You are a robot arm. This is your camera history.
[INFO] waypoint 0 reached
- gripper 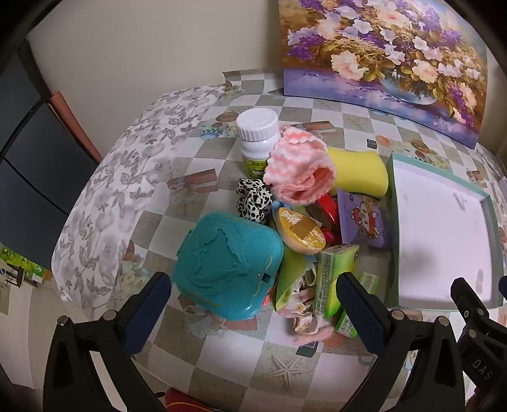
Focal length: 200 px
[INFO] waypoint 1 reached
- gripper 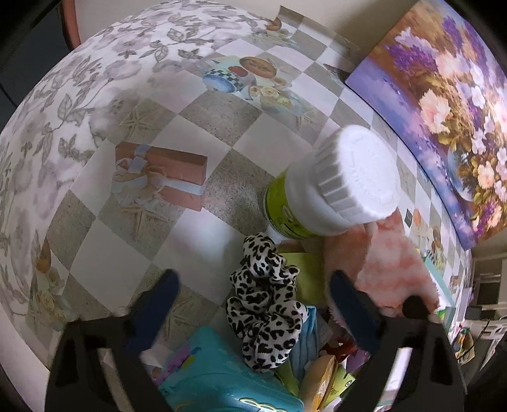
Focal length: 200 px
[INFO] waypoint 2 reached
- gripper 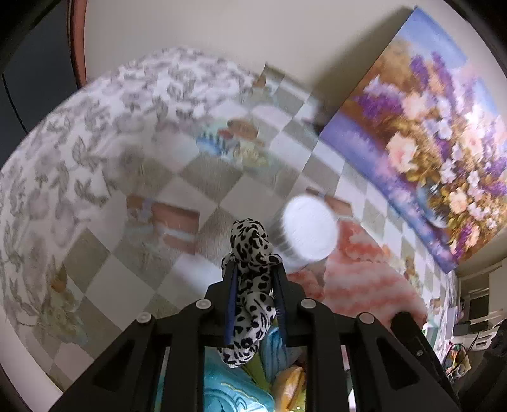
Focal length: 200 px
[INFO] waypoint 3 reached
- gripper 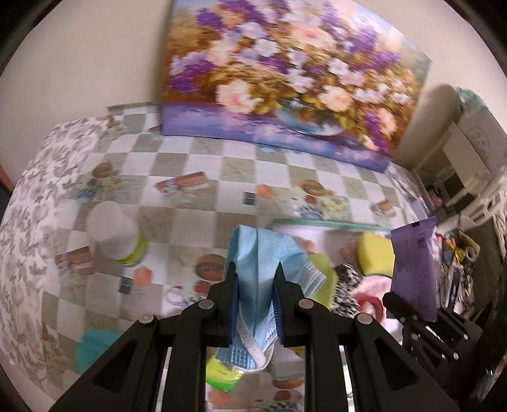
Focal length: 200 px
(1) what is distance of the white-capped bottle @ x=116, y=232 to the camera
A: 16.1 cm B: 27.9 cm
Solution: A
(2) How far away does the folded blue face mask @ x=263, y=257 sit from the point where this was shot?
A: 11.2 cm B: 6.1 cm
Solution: A
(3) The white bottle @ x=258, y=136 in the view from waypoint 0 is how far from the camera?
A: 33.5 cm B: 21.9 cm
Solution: B
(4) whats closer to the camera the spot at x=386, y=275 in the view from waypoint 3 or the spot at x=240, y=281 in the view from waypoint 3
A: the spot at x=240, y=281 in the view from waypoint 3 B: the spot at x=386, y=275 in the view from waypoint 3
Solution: A
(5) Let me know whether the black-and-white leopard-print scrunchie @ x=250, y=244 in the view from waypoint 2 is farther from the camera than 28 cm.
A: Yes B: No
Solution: B
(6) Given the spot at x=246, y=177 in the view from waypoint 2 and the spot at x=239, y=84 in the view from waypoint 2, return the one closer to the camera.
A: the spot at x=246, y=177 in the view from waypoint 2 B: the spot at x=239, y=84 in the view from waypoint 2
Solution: A
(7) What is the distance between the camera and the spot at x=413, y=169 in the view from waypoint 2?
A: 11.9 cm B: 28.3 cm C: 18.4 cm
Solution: B
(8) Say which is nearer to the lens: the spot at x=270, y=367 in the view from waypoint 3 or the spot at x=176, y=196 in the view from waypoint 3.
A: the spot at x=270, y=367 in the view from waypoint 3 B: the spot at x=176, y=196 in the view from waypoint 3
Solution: A
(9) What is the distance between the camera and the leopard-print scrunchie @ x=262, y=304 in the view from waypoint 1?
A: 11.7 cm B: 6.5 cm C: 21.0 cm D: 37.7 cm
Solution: A
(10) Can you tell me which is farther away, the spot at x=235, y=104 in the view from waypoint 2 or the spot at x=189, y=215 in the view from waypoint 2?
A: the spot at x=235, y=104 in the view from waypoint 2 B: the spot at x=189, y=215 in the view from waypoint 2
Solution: A
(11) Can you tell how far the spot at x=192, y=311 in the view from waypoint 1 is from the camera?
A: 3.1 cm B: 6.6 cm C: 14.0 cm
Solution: C
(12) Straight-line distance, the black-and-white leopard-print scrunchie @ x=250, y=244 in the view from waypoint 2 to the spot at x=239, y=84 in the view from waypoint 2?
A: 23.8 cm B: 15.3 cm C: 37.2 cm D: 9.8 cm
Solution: C
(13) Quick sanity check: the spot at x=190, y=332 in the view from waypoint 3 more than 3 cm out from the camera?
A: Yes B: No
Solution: A
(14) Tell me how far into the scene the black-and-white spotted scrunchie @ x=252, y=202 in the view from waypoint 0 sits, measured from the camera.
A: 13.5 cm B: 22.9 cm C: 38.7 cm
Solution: B
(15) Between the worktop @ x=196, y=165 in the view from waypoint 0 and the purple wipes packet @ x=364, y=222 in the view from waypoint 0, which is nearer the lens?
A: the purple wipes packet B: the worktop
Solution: A
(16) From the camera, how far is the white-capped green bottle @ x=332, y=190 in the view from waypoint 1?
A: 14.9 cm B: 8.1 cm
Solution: B
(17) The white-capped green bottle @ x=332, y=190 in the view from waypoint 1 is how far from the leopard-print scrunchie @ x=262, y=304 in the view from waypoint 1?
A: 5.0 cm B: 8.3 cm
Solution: B
